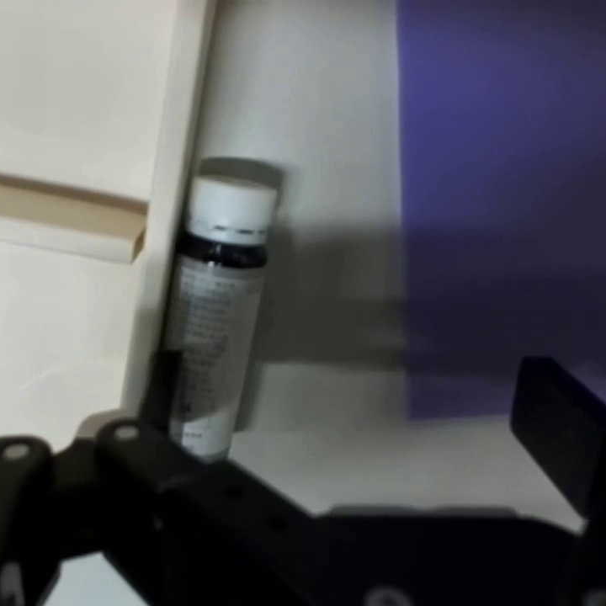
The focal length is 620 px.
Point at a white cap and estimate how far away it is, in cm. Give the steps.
Location: (232, 203)
Edges: (189, 203), (272, 218)
Apparent span = √((272 - 189)² + (218 - 203)²) = 84 px
Real span ≈ 2.1 cm
Distance from the camera = focal length × real span / apparent span = 620 × 2.1 / 84 = 15.5 cm
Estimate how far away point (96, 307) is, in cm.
17.5
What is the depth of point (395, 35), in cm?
15.3
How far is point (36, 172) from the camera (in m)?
0.17
